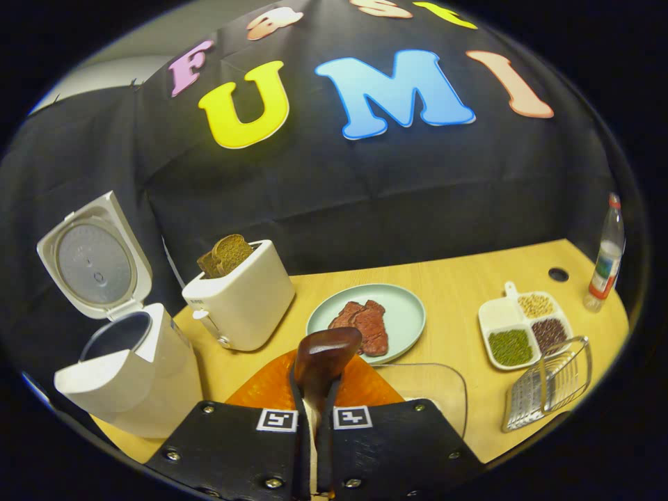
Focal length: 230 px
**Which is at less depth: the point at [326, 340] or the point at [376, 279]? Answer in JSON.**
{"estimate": "point at [326, 340]"}

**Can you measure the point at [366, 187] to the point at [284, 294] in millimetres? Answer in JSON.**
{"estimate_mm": 347}

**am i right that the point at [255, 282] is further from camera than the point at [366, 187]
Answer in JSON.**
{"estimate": false}

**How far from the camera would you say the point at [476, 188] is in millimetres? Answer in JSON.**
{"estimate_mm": 463}

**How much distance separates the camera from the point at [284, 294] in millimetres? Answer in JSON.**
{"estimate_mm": 443}

